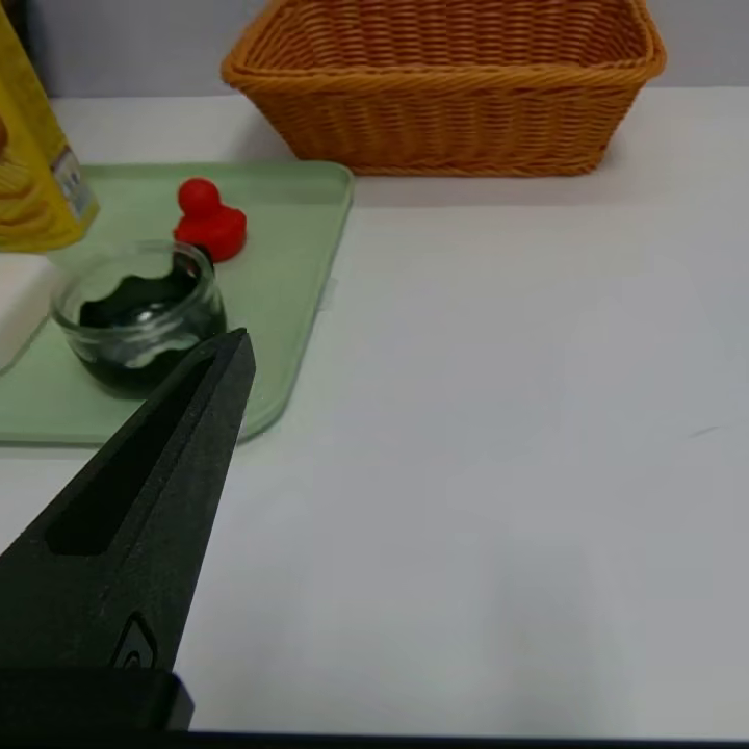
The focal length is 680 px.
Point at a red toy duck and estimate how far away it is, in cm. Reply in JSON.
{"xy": [212, 227], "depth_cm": 41.3}
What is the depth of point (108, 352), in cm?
31.2
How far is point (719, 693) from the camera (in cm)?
23.2
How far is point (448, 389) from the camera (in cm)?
34.1
